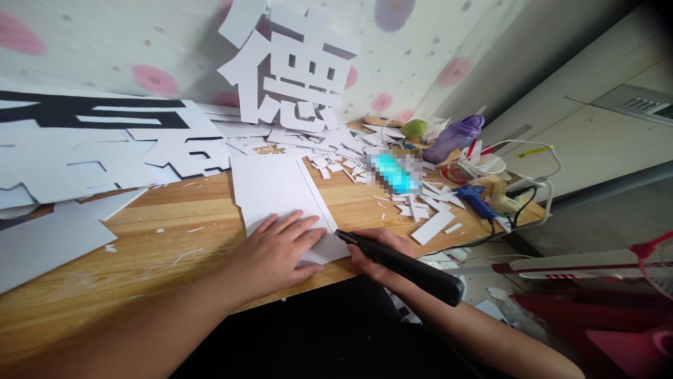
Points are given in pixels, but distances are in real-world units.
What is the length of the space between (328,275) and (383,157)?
0.368m

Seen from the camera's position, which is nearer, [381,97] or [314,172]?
[314,172]

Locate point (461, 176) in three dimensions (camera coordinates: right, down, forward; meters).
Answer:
(0.318, -0.038, 0.420)

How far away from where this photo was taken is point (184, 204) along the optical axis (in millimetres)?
264

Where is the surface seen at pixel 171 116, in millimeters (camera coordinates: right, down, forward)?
(-357, -204, 356)

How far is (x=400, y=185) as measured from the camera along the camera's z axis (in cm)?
36.7

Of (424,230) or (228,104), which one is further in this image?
(228,104)

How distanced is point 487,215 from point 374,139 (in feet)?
1.283

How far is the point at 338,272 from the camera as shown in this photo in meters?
0.237

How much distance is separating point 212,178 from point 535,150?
0.676 metres

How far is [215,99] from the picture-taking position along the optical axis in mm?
419

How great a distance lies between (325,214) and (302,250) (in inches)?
3.79

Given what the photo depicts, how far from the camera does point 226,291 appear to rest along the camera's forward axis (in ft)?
0.532

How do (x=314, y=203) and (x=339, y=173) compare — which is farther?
(x=339, y=173)

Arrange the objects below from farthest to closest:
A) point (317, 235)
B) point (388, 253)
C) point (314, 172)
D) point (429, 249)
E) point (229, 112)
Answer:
point (229, 112) → point (314, 172) → point (429, 249) → point (317, 235) → point (388, 253)

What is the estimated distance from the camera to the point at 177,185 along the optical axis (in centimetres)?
28.9

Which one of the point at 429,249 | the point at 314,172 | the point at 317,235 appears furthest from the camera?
the point at 314,172

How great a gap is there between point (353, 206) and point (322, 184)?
0.089 metres

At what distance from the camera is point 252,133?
1.398 ft

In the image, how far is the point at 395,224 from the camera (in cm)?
31.6

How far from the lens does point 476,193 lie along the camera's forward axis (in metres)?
0.402

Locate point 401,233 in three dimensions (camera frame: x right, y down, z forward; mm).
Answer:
(121, 112, 303)

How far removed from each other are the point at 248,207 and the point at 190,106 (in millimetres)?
371
